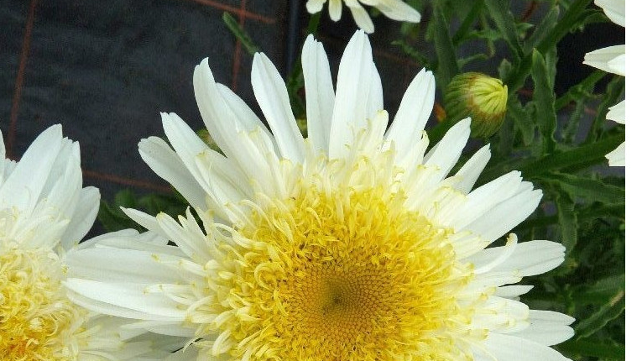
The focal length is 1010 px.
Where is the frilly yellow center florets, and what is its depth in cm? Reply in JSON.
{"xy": [337, 299], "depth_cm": 18.7}
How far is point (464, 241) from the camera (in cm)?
18.6
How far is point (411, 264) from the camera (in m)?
0.18
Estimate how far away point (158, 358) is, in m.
0.19
